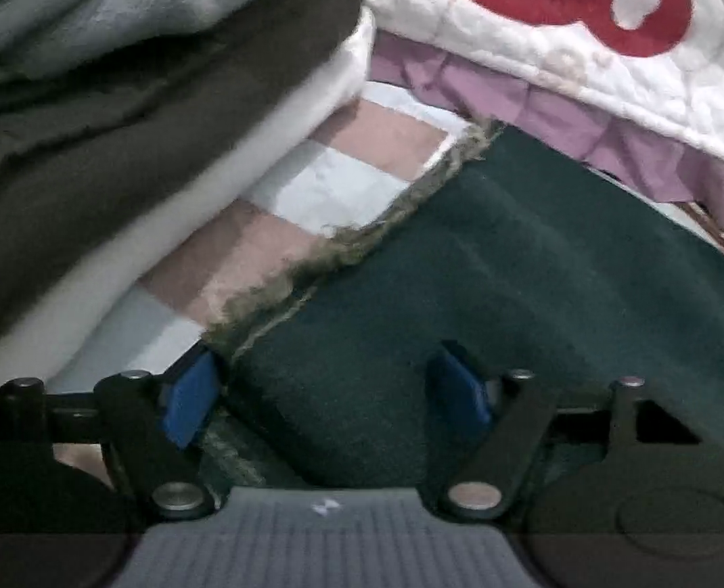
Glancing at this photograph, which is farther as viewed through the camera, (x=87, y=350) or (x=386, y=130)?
(x=386, y=130)

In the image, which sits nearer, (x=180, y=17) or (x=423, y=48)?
(x=180, y=17)

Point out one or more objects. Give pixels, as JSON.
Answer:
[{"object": "dark green garment", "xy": [553, 302]}]

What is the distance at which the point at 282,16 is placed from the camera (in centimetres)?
18.4

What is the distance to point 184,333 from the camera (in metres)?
0.18

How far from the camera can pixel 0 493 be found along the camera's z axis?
0.05 meters

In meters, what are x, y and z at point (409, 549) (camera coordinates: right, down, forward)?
(0.006, 0.031, 0.056)

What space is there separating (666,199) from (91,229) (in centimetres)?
34.1

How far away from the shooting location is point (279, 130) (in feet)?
0.73

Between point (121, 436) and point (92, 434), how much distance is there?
0.01 m

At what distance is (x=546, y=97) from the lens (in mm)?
309

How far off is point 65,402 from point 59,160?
68 millimetres

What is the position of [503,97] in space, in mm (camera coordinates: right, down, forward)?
(97, -129, 317)

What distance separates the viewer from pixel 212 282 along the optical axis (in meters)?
0.20

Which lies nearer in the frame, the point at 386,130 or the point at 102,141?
the point at 102,141

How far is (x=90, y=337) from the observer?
6.72 inches

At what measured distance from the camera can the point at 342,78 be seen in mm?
263

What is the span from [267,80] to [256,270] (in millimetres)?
78
